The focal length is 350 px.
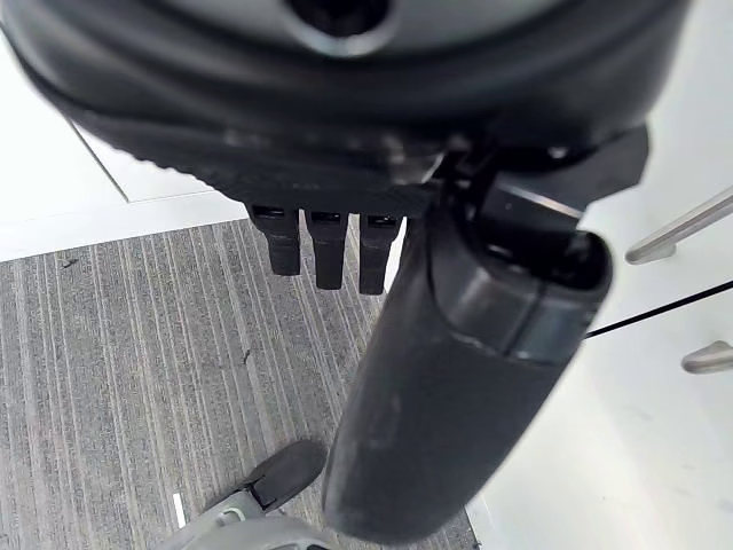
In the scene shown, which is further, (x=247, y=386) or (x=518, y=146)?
(x=247, y=386)

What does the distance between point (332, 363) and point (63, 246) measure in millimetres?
489

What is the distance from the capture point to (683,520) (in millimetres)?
217

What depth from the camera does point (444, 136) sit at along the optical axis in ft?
0.167

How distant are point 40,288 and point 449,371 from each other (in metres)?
0.753

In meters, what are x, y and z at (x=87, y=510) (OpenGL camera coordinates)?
(-0.415, -0.313, -0.483)

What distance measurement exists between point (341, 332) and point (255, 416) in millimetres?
197

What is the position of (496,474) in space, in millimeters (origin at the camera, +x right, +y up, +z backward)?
(162, -265, -494)

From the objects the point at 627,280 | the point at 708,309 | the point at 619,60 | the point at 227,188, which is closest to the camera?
the point at 619,60

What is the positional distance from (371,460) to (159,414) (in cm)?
59.9

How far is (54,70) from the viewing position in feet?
0.145

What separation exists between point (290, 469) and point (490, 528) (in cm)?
33.5

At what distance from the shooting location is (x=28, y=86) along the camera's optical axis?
1.133 feet

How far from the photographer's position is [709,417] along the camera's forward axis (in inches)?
7.21

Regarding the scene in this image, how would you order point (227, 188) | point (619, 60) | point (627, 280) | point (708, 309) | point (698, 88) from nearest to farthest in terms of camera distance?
1. point (619, 60)
2. point (227, 188)
3. point (698, 88)
4. point (708, 309)
5. point (627, 280)

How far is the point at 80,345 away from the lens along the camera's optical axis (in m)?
0.546

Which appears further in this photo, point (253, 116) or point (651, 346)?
point (651, 346)

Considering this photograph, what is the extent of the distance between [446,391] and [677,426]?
224 millimetres

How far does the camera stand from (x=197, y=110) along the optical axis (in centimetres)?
4.7

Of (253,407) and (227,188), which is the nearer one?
(227,188)

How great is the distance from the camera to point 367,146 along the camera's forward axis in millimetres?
52

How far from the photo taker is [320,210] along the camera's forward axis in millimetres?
90

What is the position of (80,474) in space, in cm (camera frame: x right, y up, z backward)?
(-43.3, -26.8, -49.5)
